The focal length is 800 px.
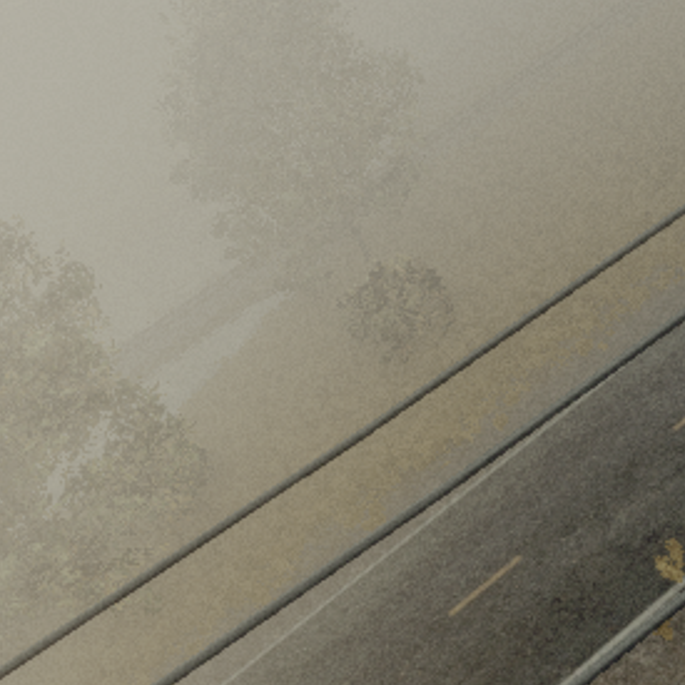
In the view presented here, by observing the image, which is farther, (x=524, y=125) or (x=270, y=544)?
(x=524, y=125)

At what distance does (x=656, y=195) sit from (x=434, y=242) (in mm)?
11434

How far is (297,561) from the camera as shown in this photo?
78.3ft

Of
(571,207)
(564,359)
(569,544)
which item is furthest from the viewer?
(571,207)

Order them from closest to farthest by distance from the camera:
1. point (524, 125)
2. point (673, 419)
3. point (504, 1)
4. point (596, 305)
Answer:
point (673, 419)
point (596, 305)
point (524, 125)
point (504, 1)

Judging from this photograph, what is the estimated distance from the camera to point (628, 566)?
16629 mm

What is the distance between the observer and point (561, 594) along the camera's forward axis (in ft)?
55.8

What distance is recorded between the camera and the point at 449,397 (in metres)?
27.1

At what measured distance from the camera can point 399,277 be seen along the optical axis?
30.2 m

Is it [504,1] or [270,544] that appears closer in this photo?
[270,544]

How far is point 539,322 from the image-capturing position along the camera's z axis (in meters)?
27.6

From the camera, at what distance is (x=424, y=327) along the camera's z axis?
1237 inches

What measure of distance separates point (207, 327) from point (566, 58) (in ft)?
91.1

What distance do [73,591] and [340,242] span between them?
28351 millimetres

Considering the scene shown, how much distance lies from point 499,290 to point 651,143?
10.6 meters

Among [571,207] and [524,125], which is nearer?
[571,207]

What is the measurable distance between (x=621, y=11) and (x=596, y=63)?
7662mm

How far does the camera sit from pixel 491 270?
1264 inches
